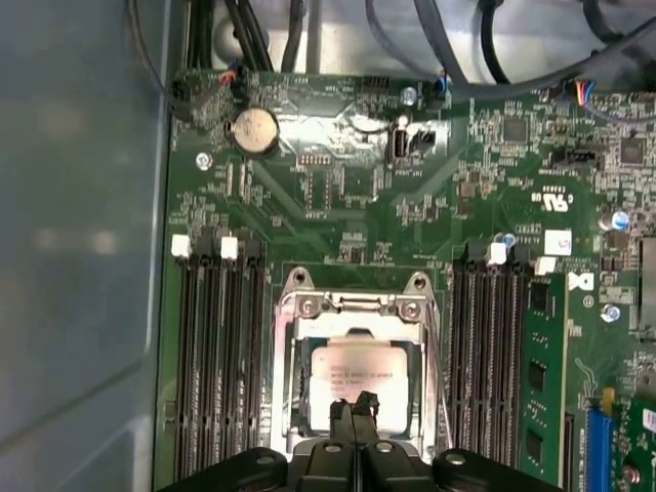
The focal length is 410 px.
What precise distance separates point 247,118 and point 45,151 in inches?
3.64

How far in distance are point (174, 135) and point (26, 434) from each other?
0.434ft

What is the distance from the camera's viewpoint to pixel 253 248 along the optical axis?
172 mm

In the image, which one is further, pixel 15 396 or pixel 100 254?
pixel 100 254

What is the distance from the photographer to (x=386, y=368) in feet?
0.59

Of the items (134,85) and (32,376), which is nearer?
(32,376)

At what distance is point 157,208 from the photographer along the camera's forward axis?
0.18 metres

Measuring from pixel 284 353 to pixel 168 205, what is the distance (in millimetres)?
87

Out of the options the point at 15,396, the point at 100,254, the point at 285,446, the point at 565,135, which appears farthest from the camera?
the point at 565,135

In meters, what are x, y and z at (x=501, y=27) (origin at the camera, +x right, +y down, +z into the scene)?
(0.091, -0.117, 0.209)

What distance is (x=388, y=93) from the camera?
0.19m

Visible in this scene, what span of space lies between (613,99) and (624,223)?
2.46 inches

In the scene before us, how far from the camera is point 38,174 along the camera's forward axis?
0.346 feet

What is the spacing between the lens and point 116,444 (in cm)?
15.6

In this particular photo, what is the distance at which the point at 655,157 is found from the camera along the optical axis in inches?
7.73

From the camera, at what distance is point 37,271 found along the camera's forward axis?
0.11 metres

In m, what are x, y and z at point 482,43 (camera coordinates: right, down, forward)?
(0.079, -0.105, 0.203)

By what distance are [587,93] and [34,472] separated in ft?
0.80

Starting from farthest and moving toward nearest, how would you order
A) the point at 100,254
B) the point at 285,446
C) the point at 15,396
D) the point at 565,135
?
the point at 565,135 > the point at 285,446 > the point at 100,254 > the point at 15,396

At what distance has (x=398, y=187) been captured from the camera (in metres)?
0.19

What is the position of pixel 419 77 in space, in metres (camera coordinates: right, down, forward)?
(0.045, -0.085, 0.197)

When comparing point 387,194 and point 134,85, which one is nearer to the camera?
point 134,85
